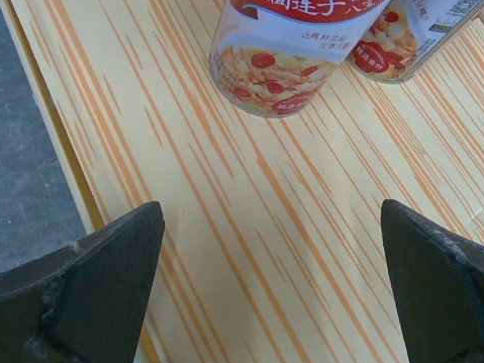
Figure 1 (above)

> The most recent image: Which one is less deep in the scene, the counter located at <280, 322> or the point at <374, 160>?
the counter located at <280, 322>
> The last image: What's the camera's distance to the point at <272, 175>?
0.199 m
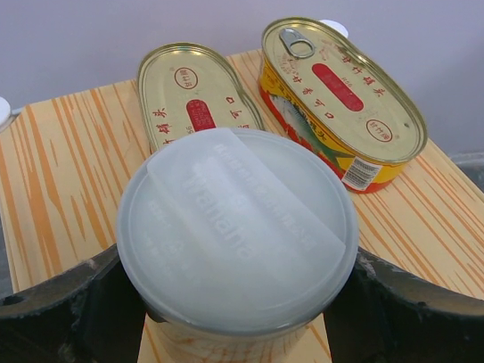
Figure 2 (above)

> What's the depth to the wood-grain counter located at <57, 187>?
0.220 m
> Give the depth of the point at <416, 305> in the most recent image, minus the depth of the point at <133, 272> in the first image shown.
-0.058 m
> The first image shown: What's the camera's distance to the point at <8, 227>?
0.458 m
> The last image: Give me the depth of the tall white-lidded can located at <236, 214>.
0.091 m
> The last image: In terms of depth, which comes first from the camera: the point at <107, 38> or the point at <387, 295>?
the point at <387, 295>
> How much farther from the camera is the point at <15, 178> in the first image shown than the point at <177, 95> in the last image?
0.253 m
